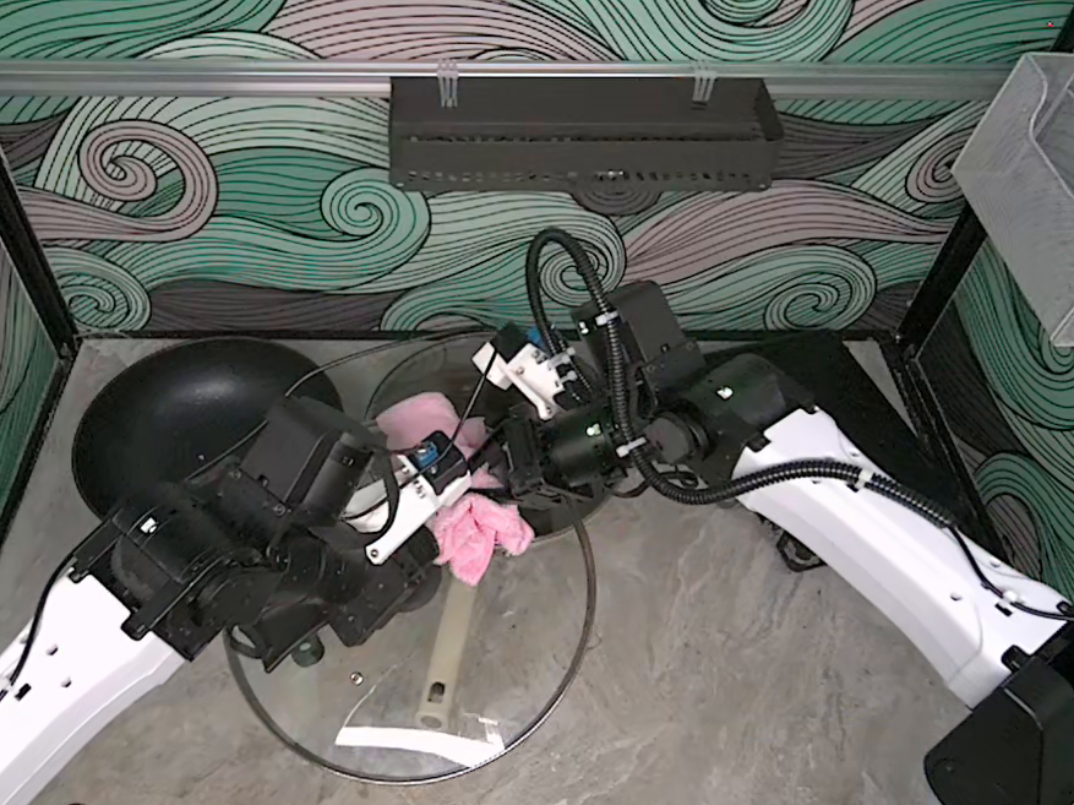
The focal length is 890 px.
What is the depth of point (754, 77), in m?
0.957
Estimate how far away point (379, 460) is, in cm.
53.1
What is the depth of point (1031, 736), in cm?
42.9
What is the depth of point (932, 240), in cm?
116.1
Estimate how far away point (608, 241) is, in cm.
117.7
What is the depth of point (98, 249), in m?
1.174
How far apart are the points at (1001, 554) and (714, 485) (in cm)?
71.7
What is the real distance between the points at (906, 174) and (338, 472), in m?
0.910
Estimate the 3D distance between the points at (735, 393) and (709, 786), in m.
0.472
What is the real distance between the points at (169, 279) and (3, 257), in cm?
20.2
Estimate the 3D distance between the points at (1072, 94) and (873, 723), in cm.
67.8
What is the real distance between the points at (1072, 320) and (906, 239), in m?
0.367
